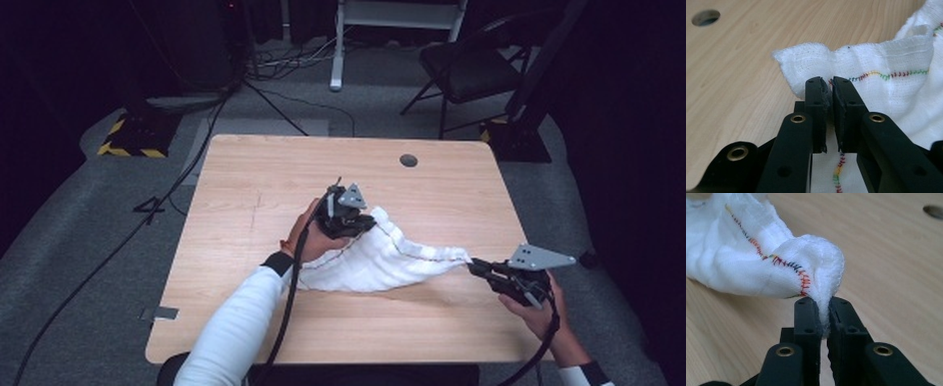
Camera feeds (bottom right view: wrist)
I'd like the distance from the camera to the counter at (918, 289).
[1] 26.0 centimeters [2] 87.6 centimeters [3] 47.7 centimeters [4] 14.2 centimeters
[1] 26.0 centimeters
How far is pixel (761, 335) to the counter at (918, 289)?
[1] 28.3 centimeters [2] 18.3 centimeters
[2] 18.3 centimeters
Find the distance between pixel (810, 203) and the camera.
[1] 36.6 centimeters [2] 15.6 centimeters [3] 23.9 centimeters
[1] 36.6 centimeters
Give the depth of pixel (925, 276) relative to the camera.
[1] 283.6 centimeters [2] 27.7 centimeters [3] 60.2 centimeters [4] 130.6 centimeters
[2] 27.7 centimeters
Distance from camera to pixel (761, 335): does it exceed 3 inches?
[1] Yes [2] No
[1] Yes
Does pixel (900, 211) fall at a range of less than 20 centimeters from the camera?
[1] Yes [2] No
[2] No
